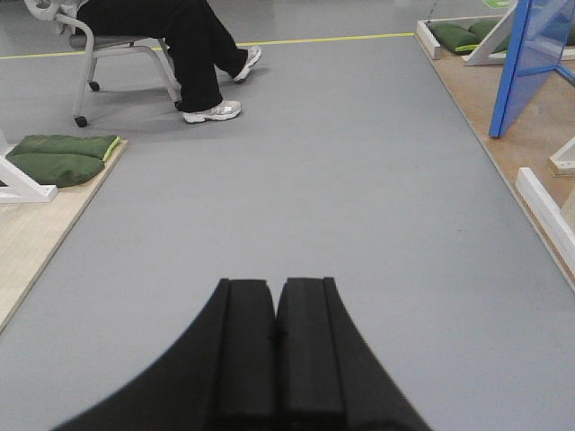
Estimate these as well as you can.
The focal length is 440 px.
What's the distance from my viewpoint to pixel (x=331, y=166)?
About 1.76 metres

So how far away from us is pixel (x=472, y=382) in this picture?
About 1.00 metres

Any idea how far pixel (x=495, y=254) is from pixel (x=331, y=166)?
About 0.68 metres

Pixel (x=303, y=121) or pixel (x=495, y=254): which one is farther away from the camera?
Pixel (x=303, y=121)

